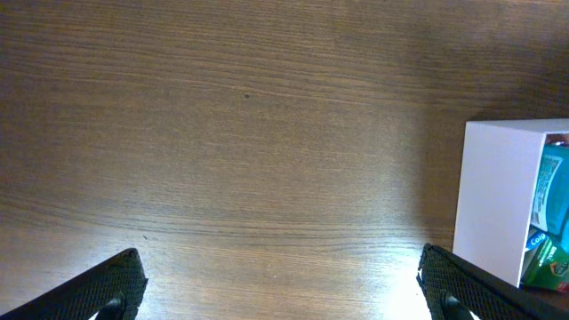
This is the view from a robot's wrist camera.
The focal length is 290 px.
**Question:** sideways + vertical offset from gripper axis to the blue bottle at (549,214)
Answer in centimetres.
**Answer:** The in-plane displacement from the gripper axis to the blue bottle at (549,214) amounts to 19.6 centimetres to the right and 5.7 centimetres down.

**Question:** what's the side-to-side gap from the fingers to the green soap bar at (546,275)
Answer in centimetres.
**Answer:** The lateral offset of the green soap bar at (546,275) from the gripper fingertips is 27.4 centimetres to the right.

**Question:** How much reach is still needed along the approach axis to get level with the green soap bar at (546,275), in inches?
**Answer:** Projected onto the approach axis, the distance from the fingertips to the green soap bar at (546,275) comes to 5.8 inches.

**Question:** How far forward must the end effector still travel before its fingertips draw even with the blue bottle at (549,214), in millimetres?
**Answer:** The approach-axis offset between the TCP and the blue bottle at (549,214) is 102 millimetres.

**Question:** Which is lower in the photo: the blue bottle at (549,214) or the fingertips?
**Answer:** The fingertips are lower in the photo.

